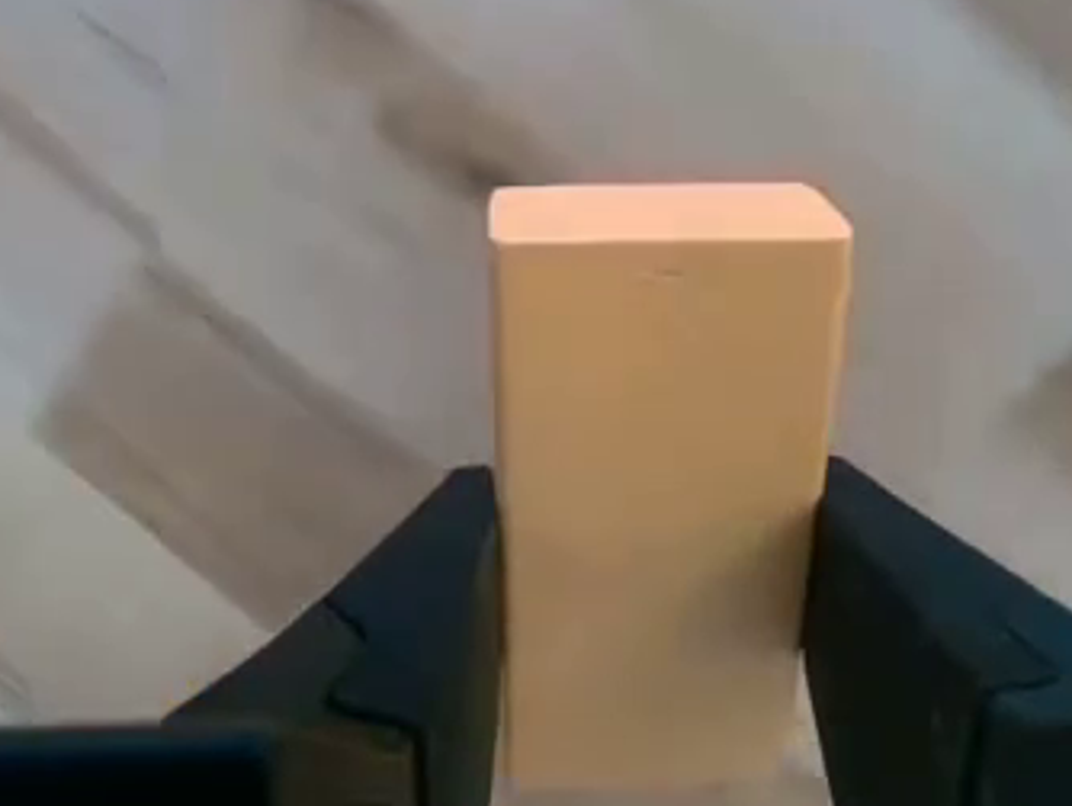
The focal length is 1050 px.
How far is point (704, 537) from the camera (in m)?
0.094
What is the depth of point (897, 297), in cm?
13.3
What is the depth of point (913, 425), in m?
0.138
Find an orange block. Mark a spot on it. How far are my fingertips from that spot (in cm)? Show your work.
Where the fingertips would meet: at (638, 512), depth ≈ 10.9 cm
Orange block: at (672, 284), depth ≈ 8.5 cm
Ahead = object depth − fingertip depth = 8.5 − 10.9 = -2.4 cm
Right of the fingertips ≈ 0.0 cm
Down from the fingertips ≈ -2.3 cm
Straight-line distance = √(ahead² + right² + down²) = √((-2.4)² + 0.0² + (-2.3)²) = 3.3 cm
